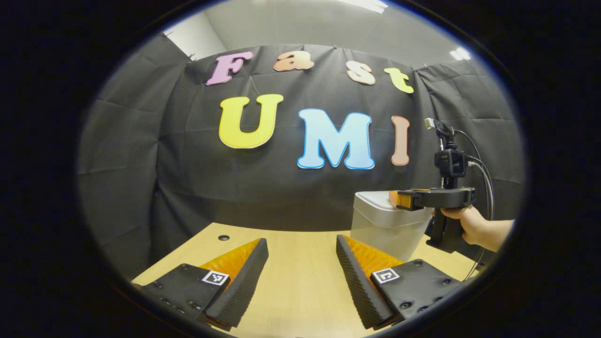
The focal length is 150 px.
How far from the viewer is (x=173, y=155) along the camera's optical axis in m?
0.646

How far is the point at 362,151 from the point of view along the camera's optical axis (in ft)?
2.278

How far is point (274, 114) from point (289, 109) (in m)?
0.082

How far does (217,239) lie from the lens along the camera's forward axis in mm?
575

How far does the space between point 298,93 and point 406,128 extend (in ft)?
2.103

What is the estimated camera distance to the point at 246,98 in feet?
2.162

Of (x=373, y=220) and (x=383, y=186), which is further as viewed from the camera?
(x=383, y=186)

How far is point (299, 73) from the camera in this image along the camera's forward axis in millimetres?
679

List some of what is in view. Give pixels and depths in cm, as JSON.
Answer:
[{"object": "white desktop garbage bin", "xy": [382, 225], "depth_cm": 29.9}, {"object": "wooden table", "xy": [300, 281], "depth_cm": 36.2}]

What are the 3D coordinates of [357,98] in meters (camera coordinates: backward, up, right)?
(-0.694, 0.472, 0.319)

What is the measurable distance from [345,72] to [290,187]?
843 millimetres

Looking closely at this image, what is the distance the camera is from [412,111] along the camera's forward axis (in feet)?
2.216

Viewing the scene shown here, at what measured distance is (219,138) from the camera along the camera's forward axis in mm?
677

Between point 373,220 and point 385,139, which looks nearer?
point 373,220

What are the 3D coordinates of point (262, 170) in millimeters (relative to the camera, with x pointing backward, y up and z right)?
(-710, 17, -178)

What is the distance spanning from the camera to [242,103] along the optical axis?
65.9cm

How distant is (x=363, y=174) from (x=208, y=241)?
847 millimetres
